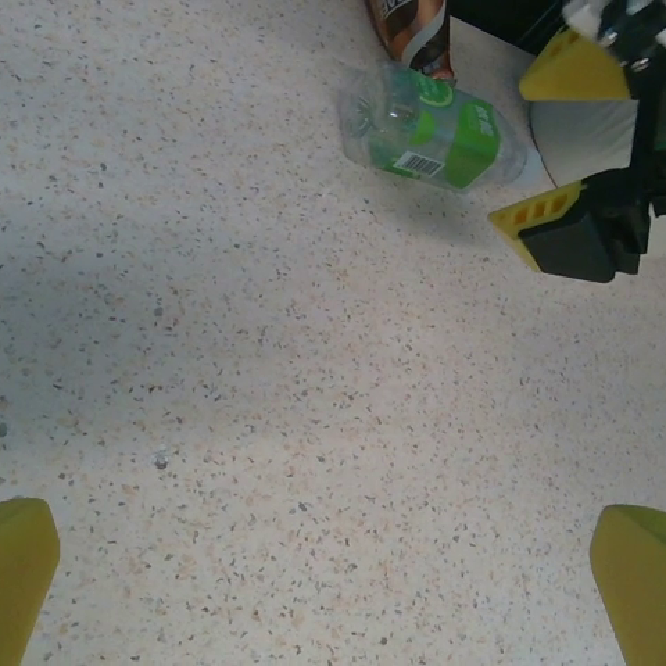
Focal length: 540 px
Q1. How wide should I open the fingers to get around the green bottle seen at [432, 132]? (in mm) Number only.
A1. 67

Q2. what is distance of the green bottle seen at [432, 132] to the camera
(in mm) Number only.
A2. 348

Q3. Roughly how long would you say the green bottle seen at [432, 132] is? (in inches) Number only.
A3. 5.6

